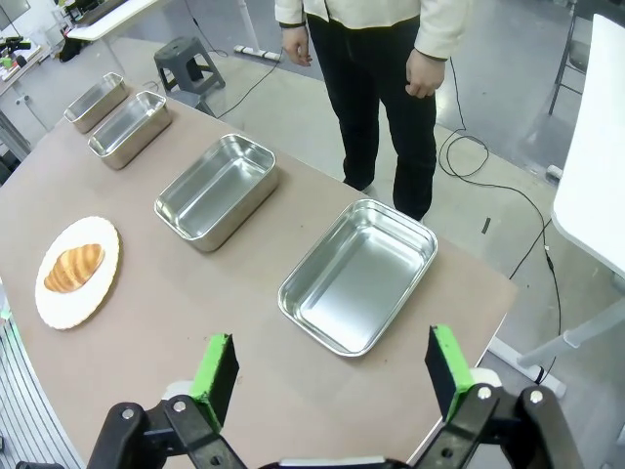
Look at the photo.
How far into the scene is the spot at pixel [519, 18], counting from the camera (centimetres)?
233.8 cm
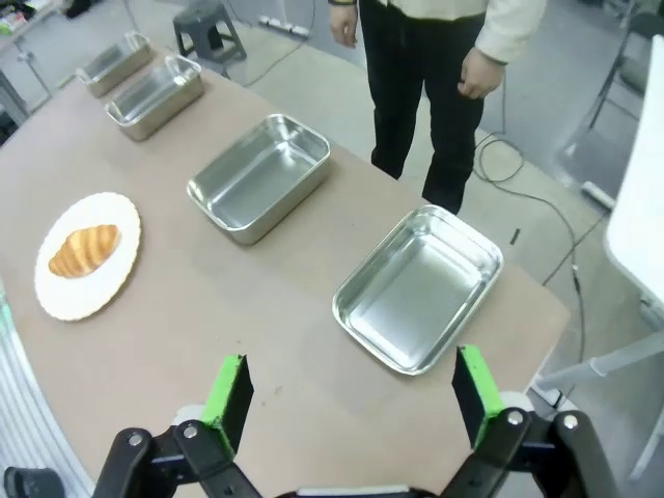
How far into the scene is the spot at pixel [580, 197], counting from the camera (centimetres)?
151.3 cm
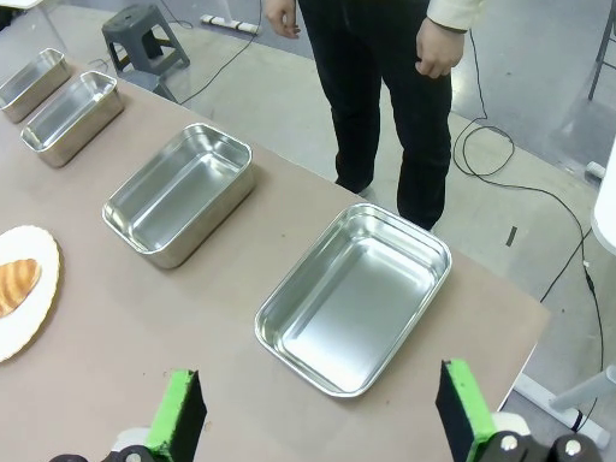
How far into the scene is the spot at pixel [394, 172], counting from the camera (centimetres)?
167.4 cm
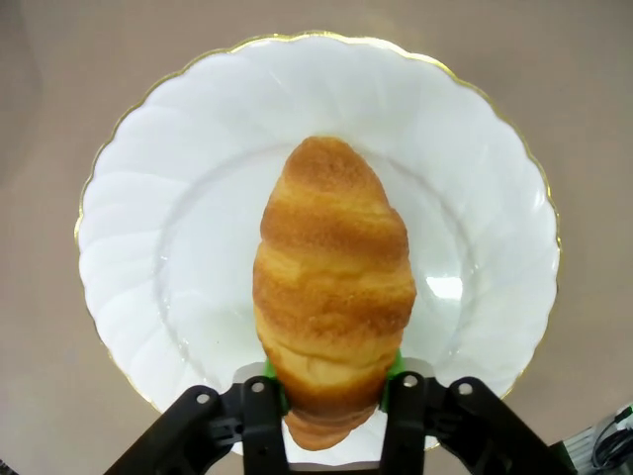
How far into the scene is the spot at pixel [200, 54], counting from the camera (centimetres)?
11.9 cm
